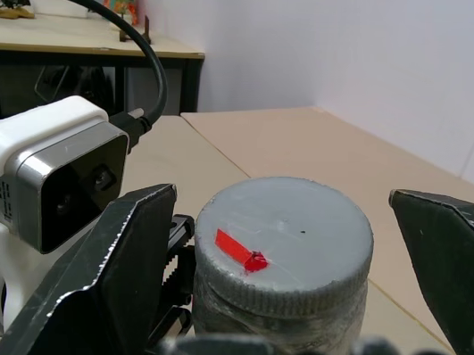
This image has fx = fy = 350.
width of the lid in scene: 4 centimetres
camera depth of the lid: 8 centimetres
